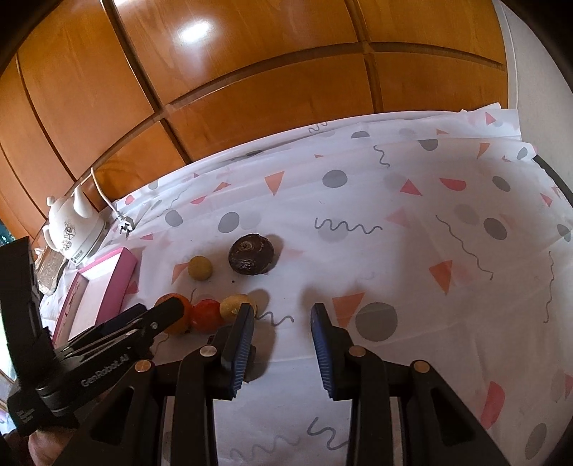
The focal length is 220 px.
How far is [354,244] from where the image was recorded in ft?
0.624

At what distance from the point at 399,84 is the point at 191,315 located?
455 mm

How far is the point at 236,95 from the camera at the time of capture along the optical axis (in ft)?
0.999

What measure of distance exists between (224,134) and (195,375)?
0.402 metres

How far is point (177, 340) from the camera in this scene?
0.572 feet

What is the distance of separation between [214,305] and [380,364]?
13.7 centimetres

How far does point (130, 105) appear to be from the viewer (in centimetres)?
28.5

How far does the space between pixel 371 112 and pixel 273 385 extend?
1.371ft

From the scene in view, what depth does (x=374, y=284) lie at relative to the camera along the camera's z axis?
158mm

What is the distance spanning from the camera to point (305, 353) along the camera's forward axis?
0.140 m

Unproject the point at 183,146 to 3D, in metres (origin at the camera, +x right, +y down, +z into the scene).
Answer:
(-0.199, -0.210, 0.379)

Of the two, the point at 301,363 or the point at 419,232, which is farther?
the point at 419,232

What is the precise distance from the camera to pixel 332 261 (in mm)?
186

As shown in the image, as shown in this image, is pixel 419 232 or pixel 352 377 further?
pixel 419 232

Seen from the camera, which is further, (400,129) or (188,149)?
(188,149)

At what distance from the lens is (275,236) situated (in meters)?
0.228

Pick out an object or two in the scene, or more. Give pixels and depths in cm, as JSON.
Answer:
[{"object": "red fruit", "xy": [205, 314], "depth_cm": 16.5}]

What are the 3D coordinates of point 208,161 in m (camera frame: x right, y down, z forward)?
(-0.136, -0.165, 0.370)
